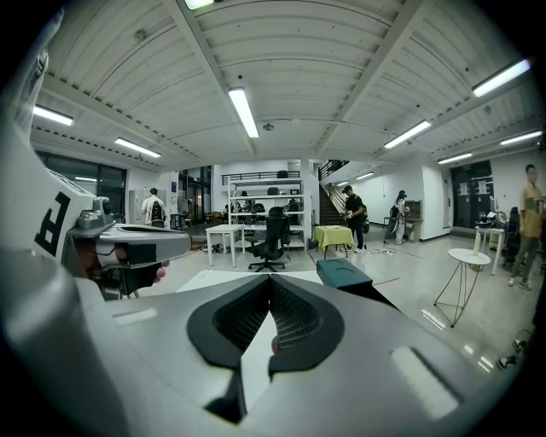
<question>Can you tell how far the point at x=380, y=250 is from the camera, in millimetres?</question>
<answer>about 2627 millimetres</answer>
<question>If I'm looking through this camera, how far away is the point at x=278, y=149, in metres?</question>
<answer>about 3.662 metres</answer>
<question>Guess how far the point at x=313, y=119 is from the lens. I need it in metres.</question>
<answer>about 2.107 metres</answer>
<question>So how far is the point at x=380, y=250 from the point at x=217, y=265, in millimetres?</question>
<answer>about 3849 millimetres</answer>
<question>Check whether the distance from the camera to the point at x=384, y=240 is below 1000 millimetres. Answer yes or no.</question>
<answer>no</answer>
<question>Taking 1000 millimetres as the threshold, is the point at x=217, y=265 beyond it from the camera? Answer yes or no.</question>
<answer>yes</answer>
